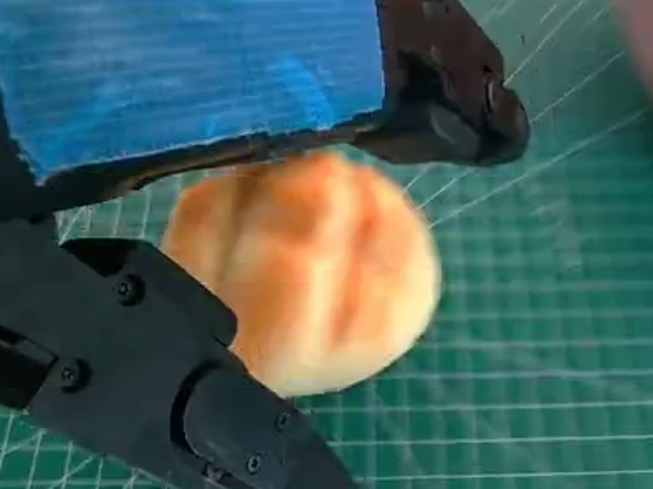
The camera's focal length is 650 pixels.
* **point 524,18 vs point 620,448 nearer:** point 620,448
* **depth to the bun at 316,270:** 0.163 m
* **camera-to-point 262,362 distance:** 0.162 m
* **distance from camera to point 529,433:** 0.182 m
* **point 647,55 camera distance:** 0.185 m
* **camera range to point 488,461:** 0.180 m
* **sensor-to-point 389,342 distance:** 0.169 m
